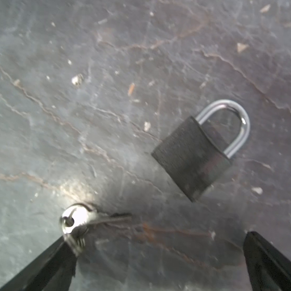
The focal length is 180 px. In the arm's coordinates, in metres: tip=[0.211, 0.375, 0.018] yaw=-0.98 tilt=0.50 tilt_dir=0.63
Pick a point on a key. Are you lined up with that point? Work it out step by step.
Key: at (82, 218)
Where the gripper would land: (159, 239)
Offset right in the picture: about -0.044 m
Offset up in the picture: about 0.011 m
Picture right, in the arm's axes = (cos(yaw), sin(yaw)) = (cos(-0.98), sin(-0.98)) = (0.557, -0.830)
Picture up, in the arm's axes = (-sin(yaw), cos(yaw)) = (0.830, 0.557)
Move = offset right * picture right + offset up * picture up = -0.044 * (0.557, -0.830) + 0.011 * (0.830, 0.557) = (-0.015, 0.043) m
New position = tip + move = (0.211, 0.375) + (-0.015, 0.043) = (0.196, 0.418) m
Distance to move = sqrt((-0.015)^2 + 0.043^2) = 0.046 m
Lined up (within 0.02 m)? 0.046 >= 0.02, so no
